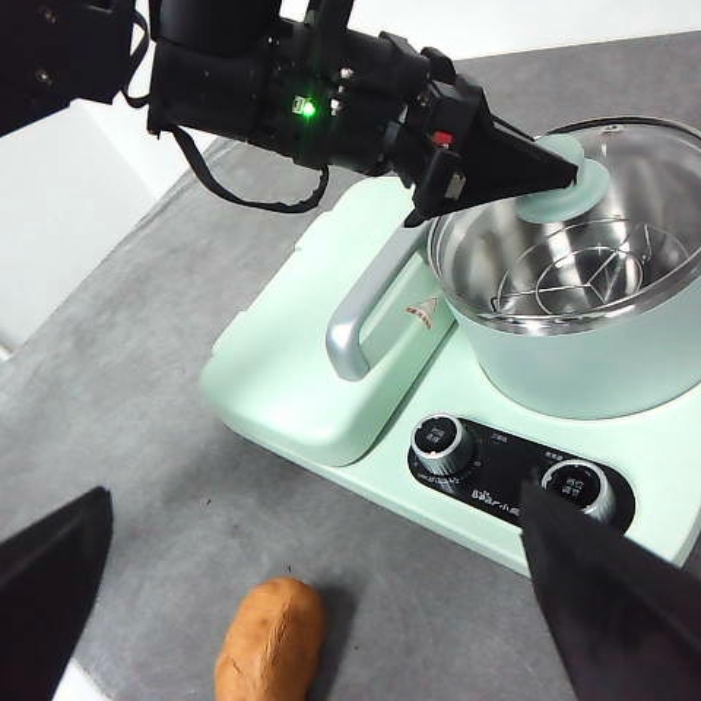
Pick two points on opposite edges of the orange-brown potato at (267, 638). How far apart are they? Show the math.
Real size ≈ 6.4 cm
Edge pixels: (224, 638), (324, 638)
Apparent size = 324 - 224 = 100 px
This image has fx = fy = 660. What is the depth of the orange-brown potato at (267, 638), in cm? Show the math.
Depth = focal length × real size / apparent size = 660 × 6.4 / 100 = 42.2 cm
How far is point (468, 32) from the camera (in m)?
0.812
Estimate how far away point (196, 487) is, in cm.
57.2
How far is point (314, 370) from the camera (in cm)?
46.2
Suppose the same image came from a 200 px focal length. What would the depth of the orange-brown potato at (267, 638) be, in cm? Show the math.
Depth = focal length × real size / apparent size = 200 × 6.4 / 100 = 12.8 cm
